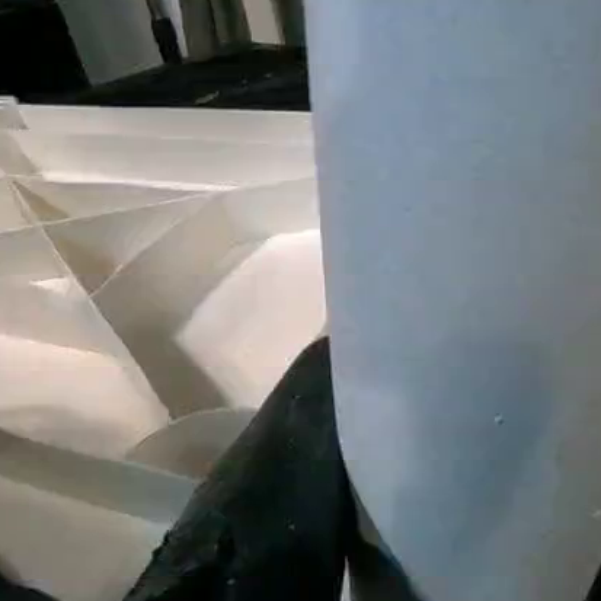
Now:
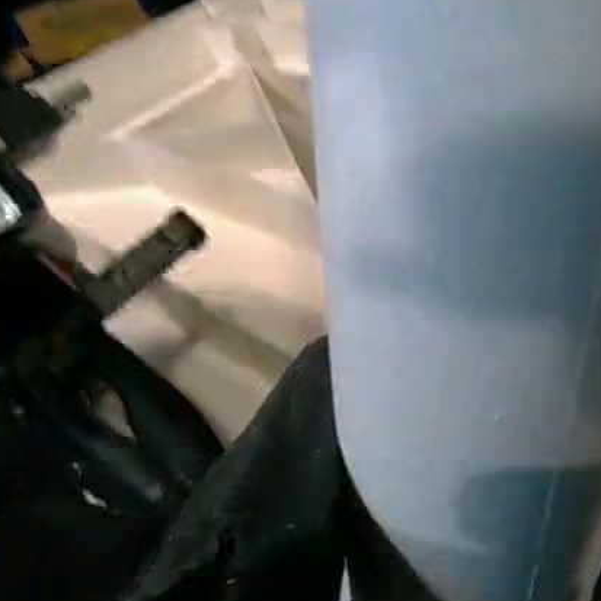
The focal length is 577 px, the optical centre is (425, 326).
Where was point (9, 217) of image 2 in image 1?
out of view
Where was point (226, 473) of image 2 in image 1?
on the gripper
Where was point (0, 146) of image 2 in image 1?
out of view
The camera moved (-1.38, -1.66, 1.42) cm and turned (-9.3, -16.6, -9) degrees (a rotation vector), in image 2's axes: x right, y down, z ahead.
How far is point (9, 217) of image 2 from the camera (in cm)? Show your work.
In image 1: out of view, so can't triangulate
Depth by eye ≈ 12.6 cm
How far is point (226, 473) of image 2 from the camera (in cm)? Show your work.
In image 1: it moves with the camera, so can't triangulate
Depth by eye ≈ 6.2 cm
